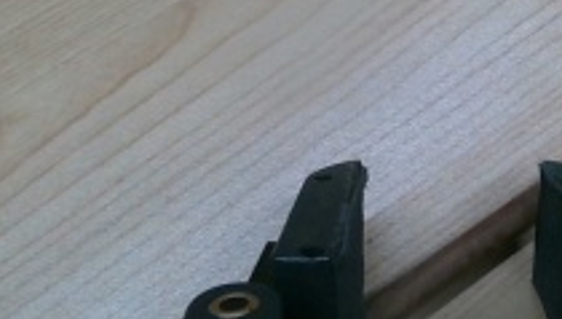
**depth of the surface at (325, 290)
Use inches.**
Looks like 2.8 inches.

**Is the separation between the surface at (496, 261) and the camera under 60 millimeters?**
No.

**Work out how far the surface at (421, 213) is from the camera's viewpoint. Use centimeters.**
It's 11.1 centimeters away.

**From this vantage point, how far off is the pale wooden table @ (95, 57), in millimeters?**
I'd estimate 140 millimeters.

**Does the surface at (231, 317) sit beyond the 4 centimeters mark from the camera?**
Yes.

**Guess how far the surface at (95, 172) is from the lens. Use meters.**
0.128 meters.

